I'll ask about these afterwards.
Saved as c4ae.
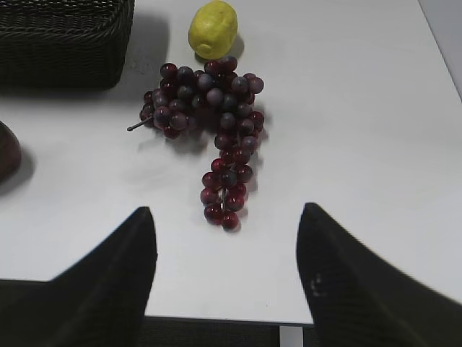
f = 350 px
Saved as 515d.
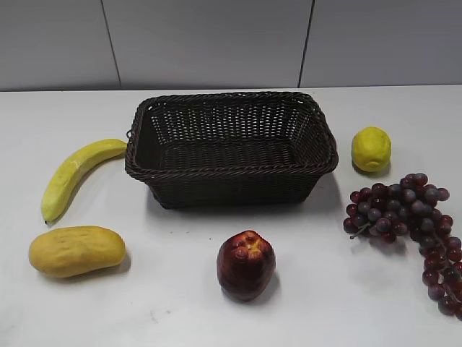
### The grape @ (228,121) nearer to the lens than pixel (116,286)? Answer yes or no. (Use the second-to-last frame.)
No

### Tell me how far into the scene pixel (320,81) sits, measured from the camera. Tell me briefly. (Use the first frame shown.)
It's 53.8 cm away.

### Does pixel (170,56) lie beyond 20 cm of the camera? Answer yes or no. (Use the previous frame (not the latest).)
Yes

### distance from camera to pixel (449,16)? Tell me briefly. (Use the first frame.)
The camera is 61.6 cm from pixel (449,16).

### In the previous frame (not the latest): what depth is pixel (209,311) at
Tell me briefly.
Maybe 33.6 cm.

